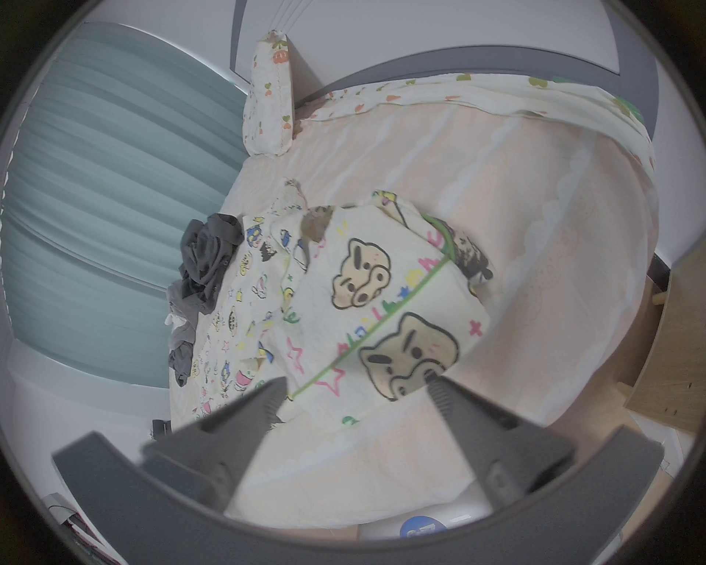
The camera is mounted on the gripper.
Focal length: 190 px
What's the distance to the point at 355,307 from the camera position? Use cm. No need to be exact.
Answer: 12 centimetres
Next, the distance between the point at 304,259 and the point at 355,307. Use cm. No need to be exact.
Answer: 9 centimetres
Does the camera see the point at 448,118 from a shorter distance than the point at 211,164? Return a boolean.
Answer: true
